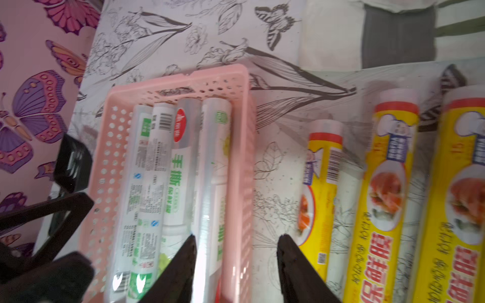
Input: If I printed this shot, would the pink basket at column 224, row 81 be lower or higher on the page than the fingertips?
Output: The pink basket at column 224, row 81 is higher in the shot.
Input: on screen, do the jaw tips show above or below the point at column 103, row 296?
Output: In the photo, the jaw tips are above the point at column 103, row 296.
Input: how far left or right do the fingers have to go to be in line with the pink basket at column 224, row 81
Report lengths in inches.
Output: Maybe 0.8 in left.
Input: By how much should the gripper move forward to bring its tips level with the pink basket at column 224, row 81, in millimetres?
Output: About 186 mm.
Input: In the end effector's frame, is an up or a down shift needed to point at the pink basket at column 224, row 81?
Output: It's up.
